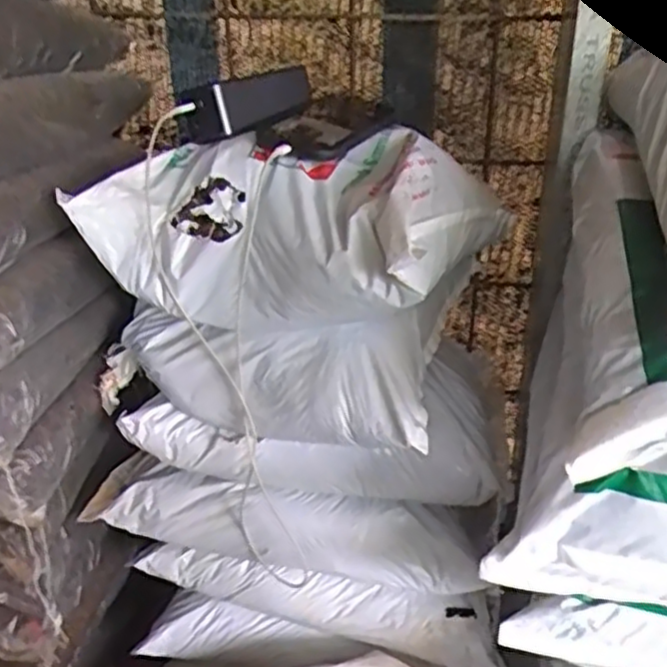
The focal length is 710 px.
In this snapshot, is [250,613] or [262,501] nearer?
[262,501]

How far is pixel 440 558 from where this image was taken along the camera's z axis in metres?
0.709

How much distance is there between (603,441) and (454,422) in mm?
259

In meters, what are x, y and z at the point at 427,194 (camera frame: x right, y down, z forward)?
(0.079, -0.117, 0.594)

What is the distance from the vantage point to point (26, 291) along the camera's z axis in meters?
0.612

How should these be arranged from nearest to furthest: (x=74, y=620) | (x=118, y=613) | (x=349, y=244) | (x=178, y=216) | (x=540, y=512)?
(x=540, y=512) → (x=349, y=244) → (x=178, y=216) → (x=74, y=620) → (x=118, y=613)

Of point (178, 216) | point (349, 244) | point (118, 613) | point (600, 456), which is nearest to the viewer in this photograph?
point (600, 456)

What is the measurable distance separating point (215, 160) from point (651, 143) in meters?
0.358

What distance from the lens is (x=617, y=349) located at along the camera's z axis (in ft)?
1.484

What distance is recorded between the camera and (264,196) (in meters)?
0.612

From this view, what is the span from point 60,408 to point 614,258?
1.667 ft

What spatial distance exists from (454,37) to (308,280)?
13.41 inches

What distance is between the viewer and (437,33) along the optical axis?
2.424 ft

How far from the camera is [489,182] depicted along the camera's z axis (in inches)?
31.75

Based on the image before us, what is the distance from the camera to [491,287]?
0.871 meters

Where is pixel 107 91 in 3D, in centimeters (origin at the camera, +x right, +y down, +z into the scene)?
(-22.5, -24.1, 70.3)

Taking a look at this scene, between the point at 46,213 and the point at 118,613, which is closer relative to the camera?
the point at 46,213

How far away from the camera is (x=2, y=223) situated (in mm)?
583

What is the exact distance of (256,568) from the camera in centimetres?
75.7

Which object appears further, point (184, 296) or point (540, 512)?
point (184, 296)

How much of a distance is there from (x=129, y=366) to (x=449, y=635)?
0.433 metres

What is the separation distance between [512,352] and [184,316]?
17.70 inches

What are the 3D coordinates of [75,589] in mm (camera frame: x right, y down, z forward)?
(-271, 269, 744)
